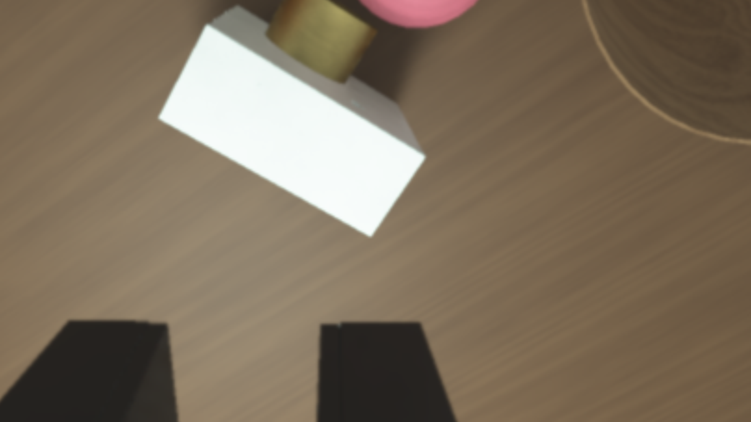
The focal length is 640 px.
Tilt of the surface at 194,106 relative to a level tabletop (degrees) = 0
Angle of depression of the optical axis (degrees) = 68
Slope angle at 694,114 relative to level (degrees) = 67
